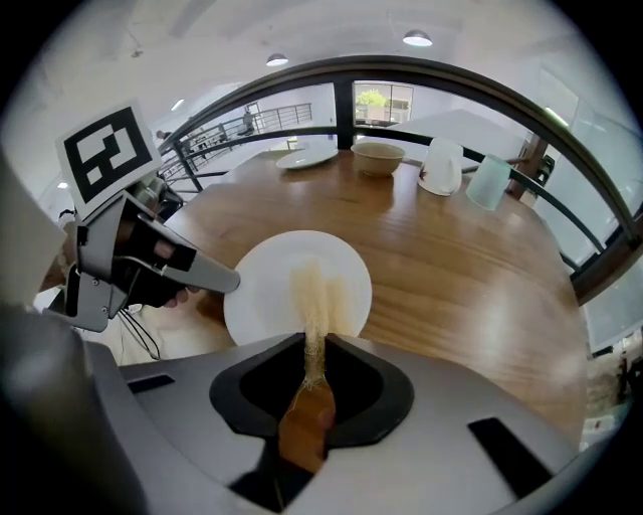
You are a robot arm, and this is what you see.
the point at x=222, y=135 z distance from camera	293.1 cm.
